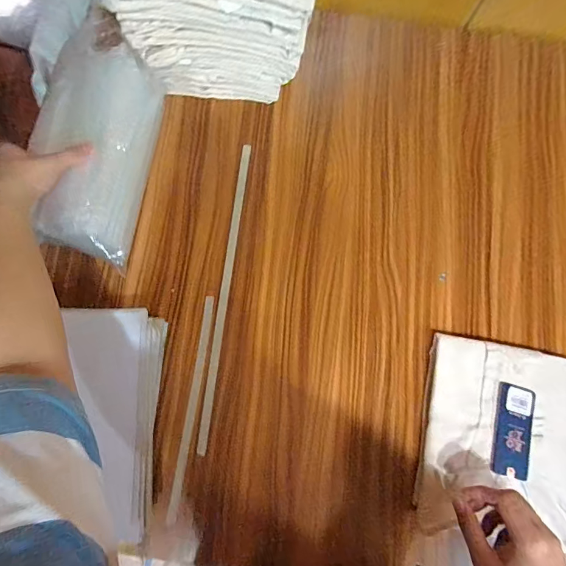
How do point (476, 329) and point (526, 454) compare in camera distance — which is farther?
point (476, 329)

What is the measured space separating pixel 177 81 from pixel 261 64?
134 mm

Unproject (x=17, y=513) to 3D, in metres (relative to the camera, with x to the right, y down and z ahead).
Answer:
(-0.138, 0.120, 0.176)

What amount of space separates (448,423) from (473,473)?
0.066 metres

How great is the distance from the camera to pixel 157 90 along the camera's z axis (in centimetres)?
59.0

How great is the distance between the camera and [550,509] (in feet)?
1.736

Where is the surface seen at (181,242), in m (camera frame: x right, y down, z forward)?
(-0.162, -0.060, 0.598)

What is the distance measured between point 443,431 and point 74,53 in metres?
0.732

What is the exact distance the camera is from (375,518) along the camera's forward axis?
527mm

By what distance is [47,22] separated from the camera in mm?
885

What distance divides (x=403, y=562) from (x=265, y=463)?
0.222 meters

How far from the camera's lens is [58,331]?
0.319m

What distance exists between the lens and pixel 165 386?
0.529 meters

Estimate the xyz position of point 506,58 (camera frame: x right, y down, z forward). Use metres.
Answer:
(0.370, -0.377, 0.766)

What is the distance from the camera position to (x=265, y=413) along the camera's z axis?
1.794 feet

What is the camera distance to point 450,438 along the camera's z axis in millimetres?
549

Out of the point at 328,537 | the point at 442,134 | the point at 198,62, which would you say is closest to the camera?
the point at 328,537

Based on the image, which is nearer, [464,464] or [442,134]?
[464,464]

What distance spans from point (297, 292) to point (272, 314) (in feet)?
0.167

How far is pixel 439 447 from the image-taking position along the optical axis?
1.790 feet

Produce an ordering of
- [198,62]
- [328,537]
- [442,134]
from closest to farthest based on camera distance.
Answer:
[328,537] < [198,62] < [442,134]

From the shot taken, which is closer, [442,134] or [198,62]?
[198,62]

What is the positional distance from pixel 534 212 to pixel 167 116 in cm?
61.1
